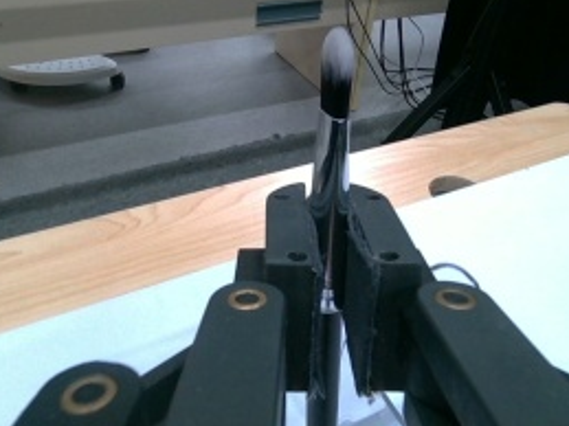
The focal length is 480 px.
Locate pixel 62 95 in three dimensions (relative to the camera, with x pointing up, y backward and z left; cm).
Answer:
(41.9, -166.3, 78.9)

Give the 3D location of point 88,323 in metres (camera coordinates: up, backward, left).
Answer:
(-0.060, -0.258, 0.106)

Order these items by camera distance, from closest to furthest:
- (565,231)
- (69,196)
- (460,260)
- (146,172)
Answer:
(460,260) → (565,231) → (69,196) → (146,172)

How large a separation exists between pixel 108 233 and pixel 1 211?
1.06 metres

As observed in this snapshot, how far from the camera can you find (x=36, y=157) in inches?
54.60

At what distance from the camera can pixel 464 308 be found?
6.9 cm

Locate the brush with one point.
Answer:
[335,121]

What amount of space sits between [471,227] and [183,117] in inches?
54.87

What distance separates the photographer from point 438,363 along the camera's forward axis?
0.07m

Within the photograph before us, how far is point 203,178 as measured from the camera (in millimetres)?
1365

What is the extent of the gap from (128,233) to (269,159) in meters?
1.14

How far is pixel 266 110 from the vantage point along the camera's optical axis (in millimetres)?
1678

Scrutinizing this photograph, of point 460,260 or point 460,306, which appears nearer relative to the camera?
point 460,306

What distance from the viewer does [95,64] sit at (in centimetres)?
160.3

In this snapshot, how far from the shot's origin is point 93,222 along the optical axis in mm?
343

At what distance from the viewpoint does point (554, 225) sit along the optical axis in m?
0.35

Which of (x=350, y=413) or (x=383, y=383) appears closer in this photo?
(x=383, y=383)

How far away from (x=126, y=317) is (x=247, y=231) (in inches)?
4.37
